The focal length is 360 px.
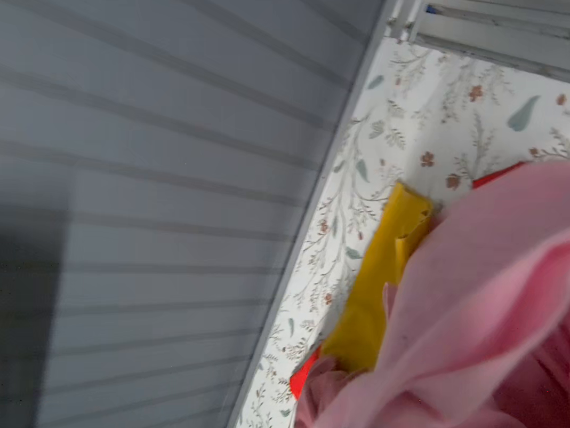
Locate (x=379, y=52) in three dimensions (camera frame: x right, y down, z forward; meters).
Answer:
(0.119, -0.185, 0.444)

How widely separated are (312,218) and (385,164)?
14.3cm

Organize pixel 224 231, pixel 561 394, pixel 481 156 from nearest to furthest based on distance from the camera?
pixel 561 394
pixel 481 156
pixel 224 231

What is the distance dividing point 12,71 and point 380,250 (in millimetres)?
357

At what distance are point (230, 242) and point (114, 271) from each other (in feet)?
0.452

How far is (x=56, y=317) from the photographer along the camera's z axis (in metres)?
0.454

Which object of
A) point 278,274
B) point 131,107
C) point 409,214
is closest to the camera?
point 409,214

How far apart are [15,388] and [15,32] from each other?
36.1 cm

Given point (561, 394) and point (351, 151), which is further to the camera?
point (351, 151)

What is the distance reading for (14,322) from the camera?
43.5 centimetres

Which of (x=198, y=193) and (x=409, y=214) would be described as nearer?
(x=409, y=214)

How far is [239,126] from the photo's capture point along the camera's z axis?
45.6cm

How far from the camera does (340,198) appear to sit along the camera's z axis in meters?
0.474

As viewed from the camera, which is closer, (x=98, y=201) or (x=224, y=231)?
(x=98, y=201)

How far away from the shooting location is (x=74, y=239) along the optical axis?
0.428m

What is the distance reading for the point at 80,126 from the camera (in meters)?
0.386

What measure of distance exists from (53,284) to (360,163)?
1.194ft

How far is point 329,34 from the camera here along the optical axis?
0.460 metres

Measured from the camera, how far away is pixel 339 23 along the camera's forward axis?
459mm

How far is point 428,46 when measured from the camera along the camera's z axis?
15.26 inches

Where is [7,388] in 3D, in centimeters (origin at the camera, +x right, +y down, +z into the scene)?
(-30.8, 18.9, 46.3)

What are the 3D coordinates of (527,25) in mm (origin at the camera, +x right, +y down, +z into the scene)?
(229, -167, 316)

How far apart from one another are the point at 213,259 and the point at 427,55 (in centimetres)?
36.1
